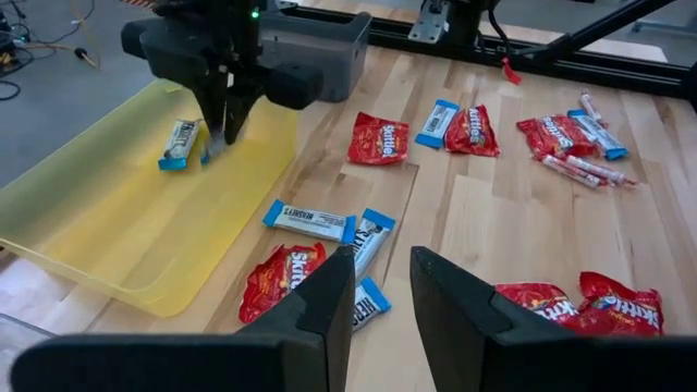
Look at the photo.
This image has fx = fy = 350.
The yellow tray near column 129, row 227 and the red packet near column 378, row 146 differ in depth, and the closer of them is the yellow tray.
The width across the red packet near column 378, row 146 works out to 7 centimeters.
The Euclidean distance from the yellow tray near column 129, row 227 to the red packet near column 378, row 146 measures 29 centimeters.
